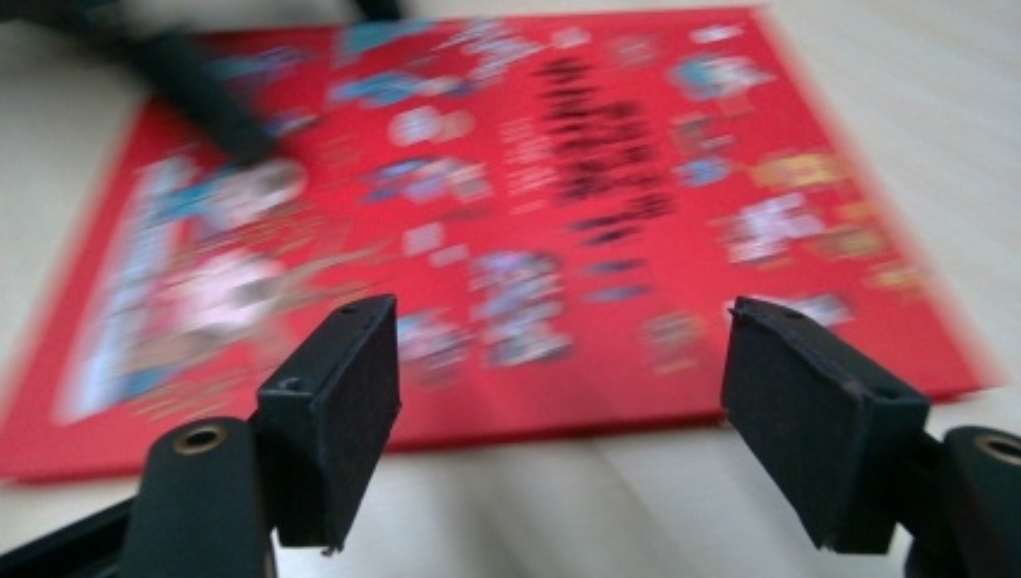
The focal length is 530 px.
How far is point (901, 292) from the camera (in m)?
0.150
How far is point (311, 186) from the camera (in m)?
0.168
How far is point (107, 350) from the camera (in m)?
0.139
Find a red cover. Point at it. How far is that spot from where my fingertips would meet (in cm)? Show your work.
Where the fingertips would meet: at (551, 319), depth ~ 11.2 cm
Red cover: at (569, 174), depth ~ 17.1 cm
Forward = object depth - fingertip depth = 17.1 - 11.2 = 5.9 cm
Right of the fingertips ~ 1.1 cm
Down from the fingertips ~ -4.4 cm
Distance = sqrt(forward**2 + right**2 + down**2) = sqrt(5.9**2 + 1.1**2 + (-4.4)**2) = 7.4 cm
